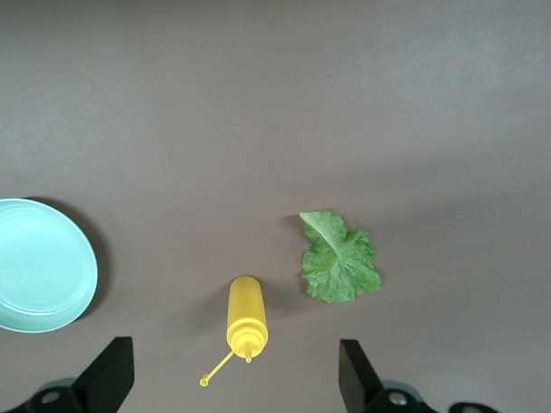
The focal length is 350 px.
Would a robot be mistaken if it reported that the green lettuce leaf at 338,262 appears left of the yellow squeeze bottle at 247,333 in the camera image?
Answer: Yes.
If the wrist camera rolled 180 degrees about its lens axis, on which side of the green lettuce leaf at 338,262 would the yellow squeeze bottle at 247,333 appear, left or right?
Answer: Right.
